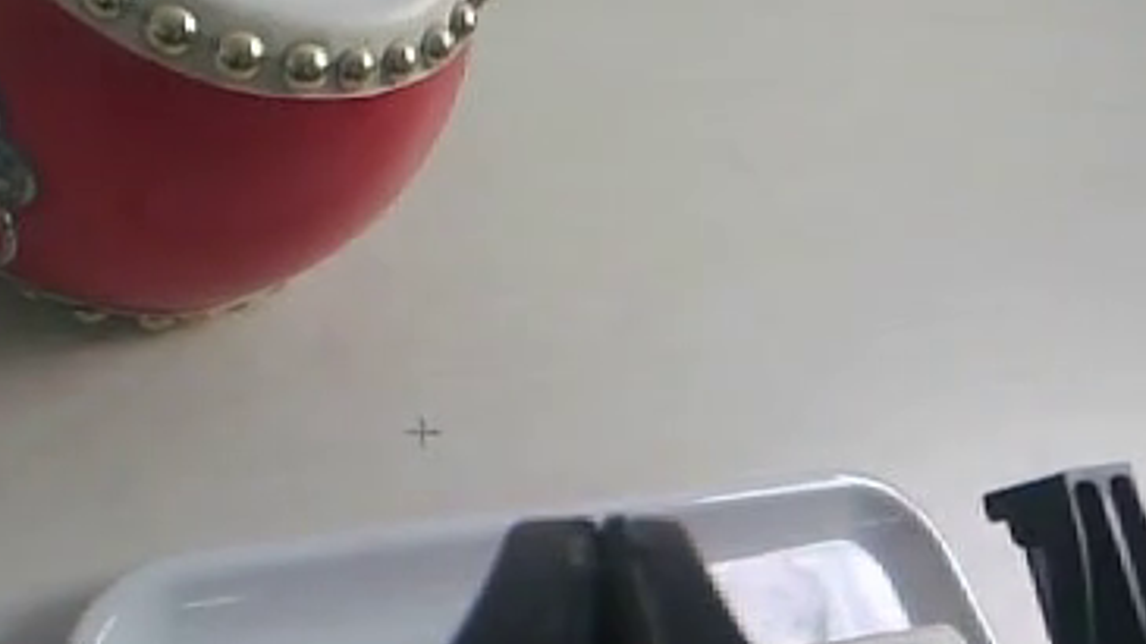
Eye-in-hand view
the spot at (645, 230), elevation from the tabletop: 0.0 centimetres
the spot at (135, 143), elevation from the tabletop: 7.5 centimetres
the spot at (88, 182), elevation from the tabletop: 6.2 centimetres
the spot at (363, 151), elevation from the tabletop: 7.7 centimetres
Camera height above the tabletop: 30.8 centimetres
